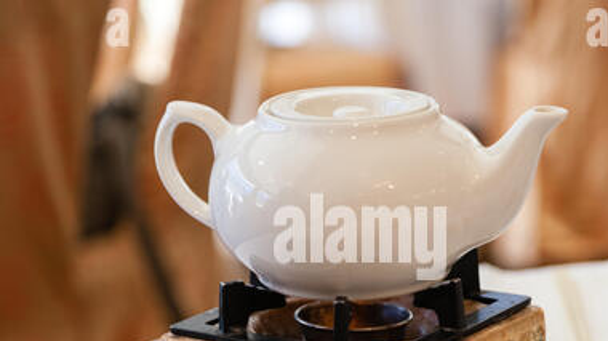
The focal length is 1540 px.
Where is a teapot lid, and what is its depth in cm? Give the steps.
Pixel: (348, 104)
Edge pixels: (261, 106), (434, 101)
Size in the image = sqrt((434 - 261)^2 + (106 - 101)^2) = 173 px
Real size: about 9.4 cm
Distance from the camera = focal length * real size / size in the image = 1540 * 9.4 / 173 = 83.7 cm
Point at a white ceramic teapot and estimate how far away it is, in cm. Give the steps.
Pixel: (354, 186)
Edge pixels: (165, 186), (530, 183)
Size in the image = sqrt((530 - 165)^2 + (186 - 183)^2) = 365 px
Real size: about 19.2 cm
Distance from the camera = focal length * real size / size in the image = 1540 * 19.2 / 365 = 81.0 cm
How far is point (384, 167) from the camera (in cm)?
79.4
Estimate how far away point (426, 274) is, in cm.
82.4
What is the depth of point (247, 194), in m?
0.811
